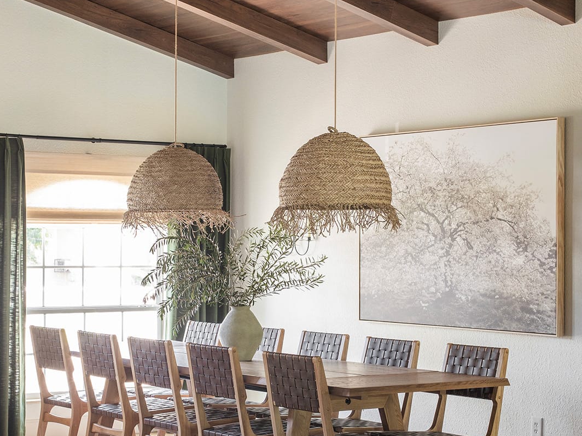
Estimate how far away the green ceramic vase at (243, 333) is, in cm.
618.4
